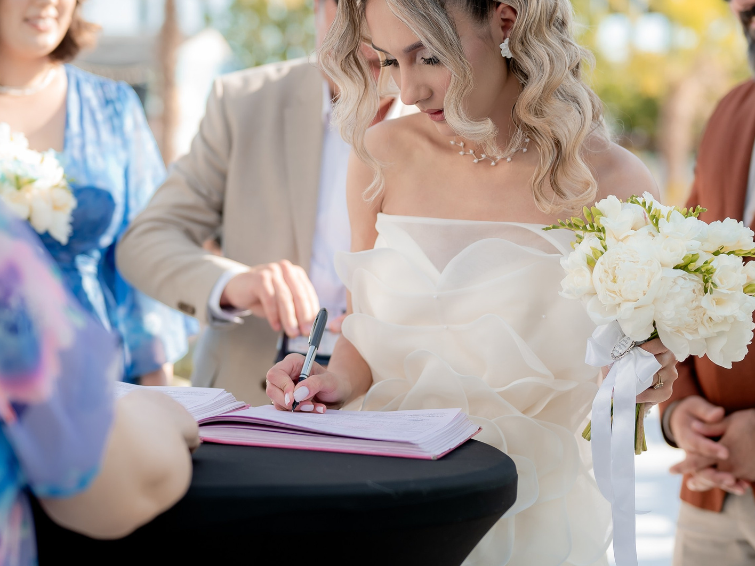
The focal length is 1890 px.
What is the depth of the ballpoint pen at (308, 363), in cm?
223.0
